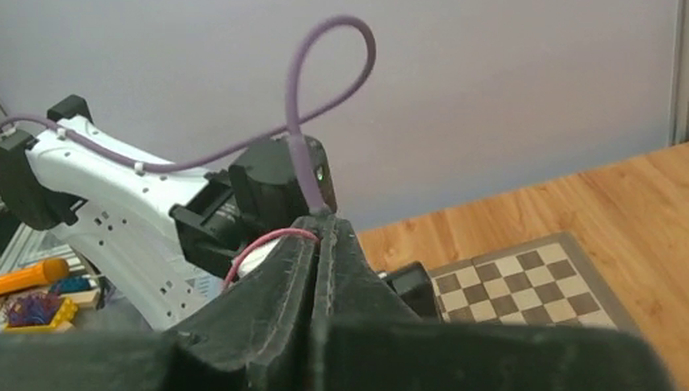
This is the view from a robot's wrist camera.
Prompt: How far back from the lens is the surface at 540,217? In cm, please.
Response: 87.8 centimeters.

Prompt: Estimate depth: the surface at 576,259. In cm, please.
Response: That's 76.7 centimeters.

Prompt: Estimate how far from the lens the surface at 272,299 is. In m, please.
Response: Looks like 0.090 meters.

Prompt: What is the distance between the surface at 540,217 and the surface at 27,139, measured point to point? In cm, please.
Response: About 70.3 centimeters apart.

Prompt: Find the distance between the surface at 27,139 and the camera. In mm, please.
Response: It's 507 millimeters away.

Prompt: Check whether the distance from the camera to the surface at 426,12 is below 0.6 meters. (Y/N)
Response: N.

